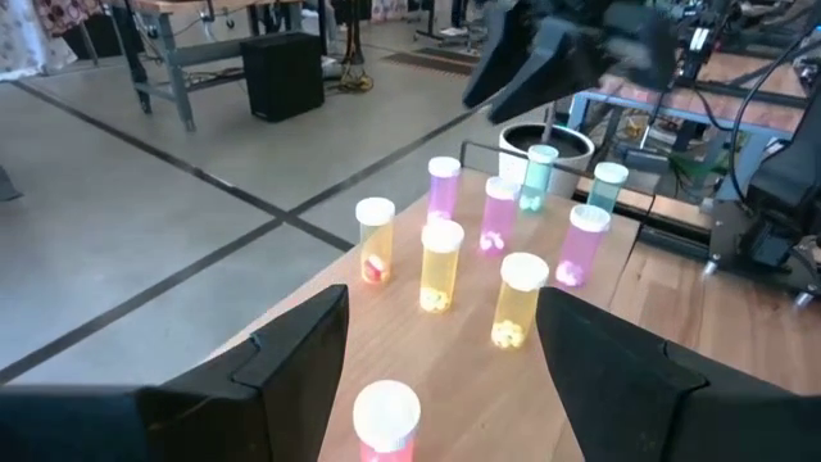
If the white cap at (386, 404) is struck on the side facing toward the yellow bottle at (526, 270), which way does it get knocked from the camera's view, right or left?
left
To grab the pink bottle at (588, 229) from the side while staying clear of the white cap at (386, 404), approach from its left or right side, camera's view?
right
Under the rule 'ignore the white cap at (386, 404) unless it is the nearer of it and the pink bottle at (588, 229) to the lens', is the white cap at (386, 404) ignored?
no
Measuring distance in pixels from the image's bottom edge, which of the white cap at (386, 404) or the yellow bottle at (526, 270) is farther?
the yellow bottle
Which side edge of the frame is the pink bottle at (588, 229) closest to: right or left?
right
Applying a synthetic depth-of-field filter focused right near the lens, which would lose more detail, the pink bottle at (588, 229) or the white cap at (386, 404)?
the pink bottle
